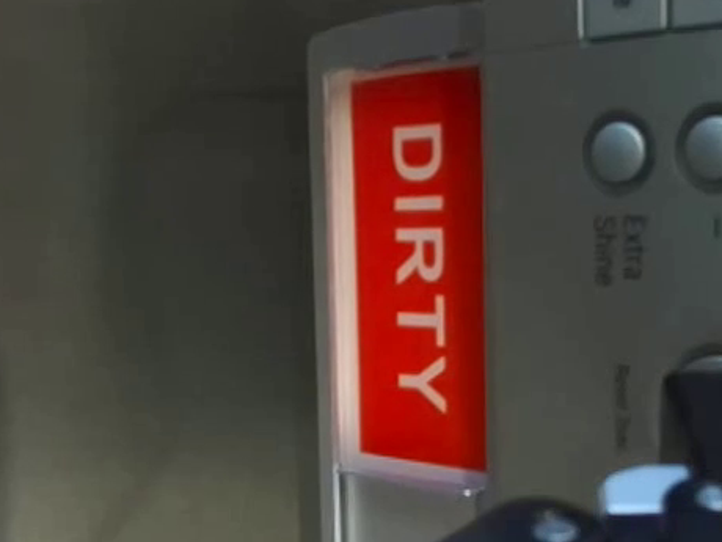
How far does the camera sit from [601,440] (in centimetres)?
18.6

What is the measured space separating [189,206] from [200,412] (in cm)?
5.2

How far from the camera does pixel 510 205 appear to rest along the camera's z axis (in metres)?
0.196

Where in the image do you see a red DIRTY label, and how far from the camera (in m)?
(418, 269), 0.222 m

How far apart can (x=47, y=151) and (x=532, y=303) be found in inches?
7.79

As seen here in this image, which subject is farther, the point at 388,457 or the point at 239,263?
the point at 239,263

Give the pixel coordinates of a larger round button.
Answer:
[716, 363]

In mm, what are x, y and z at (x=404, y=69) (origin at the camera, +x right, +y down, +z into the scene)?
(9, -38, 220)

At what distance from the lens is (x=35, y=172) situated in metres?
0.355

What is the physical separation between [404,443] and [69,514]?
0.157m

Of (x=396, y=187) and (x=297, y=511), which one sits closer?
(x=396, y=187)

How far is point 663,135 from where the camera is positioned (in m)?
0.174

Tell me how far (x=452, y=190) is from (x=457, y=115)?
14 millimetres

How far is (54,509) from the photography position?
0.356 m

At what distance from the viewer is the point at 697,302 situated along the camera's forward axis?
0.567 ft

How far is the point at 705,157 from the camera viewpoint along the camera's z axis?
170 millimetres

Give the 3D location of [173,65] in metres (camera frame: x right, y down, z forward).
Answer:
(-0.046, -0.052, 0.300)

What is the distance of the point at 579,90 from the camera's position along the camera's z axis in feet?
0.605
